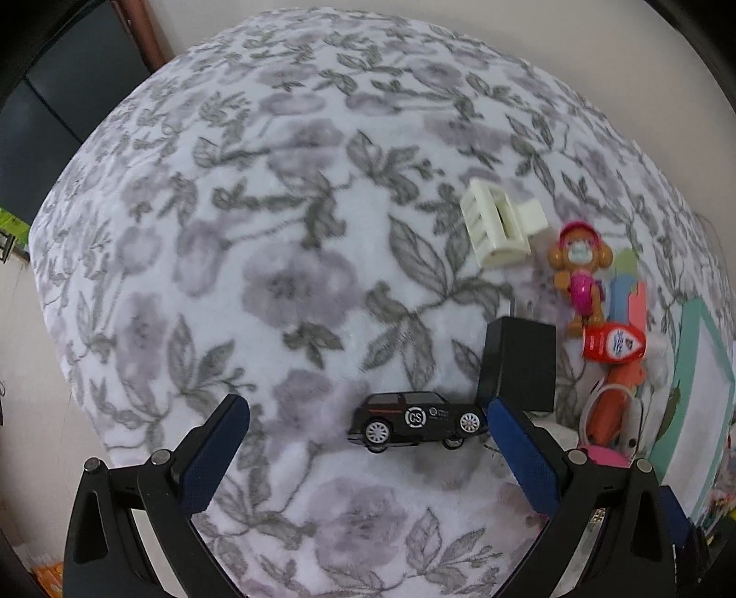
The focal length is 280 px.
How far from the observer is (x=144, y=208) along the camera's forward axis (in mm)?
184

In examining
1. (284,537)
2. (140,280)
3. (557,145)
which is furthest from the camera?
(557,145)

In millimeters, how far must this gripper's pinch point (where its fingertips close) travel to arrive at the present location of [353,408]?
28

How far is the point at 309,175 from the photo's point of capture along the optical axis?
0.184 metres

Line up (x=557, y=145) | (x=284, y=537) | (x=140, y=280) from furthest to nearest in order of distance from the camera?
(x=557, y=145), (x=140, y=280), (x=284, y=537)

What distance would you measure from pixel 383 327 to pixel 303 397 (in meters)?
0.061

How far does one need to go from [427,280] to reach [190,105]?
34.1 centimetres

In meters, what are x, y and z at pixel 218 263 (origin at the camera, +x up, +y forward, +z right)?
(0.036, 0.171, -0.100)

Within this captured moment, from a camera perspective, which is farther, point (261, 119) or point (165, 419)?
point (261, 119)

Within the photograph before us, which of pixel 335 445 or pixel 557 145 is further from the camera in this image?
pixel 557 145

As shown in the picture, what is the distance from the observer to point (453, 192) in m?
0.181

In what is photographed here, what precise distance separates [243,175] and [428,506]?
263 millimetres

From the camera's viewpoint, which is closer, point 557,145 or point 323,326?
point 323,326

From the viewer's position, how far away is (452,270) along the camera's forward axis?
0.554 ft

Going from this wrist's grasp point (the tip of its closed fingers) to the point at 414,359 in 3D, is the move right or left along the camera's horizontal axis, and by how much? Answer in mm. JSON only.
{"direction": "right", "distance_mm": 27}

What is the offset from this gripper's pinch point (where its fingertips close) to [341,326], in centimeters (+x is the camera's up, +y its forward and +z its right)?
(2.9, 3.1, -1.4)

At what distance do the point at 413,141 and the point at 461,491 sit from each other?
24.8cm

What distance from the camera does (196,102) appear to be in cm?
21.7

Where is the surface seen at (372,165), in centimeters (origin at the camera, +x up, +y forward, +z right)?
(11.0, 18.5, 0.4)

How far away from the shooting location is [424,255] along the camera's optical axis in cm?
17.1

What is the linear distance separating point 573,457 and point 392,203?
17.3 cm

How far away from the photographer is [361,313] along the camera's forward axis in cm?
16.3

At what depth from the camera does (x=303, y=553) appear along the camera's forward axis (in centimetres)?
13.1

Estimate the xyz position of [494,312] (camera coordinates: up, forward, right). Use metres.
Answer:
(0.003, 0.164, 0.079)

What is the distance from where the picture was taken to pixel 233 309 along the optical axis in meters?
0.164

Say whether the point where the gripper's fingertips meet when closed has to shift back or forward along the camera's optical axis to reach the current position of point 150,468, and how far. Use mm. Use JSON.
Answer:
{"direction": "back", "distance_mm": 76}

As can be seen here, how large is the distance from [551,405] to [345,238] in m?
0.157
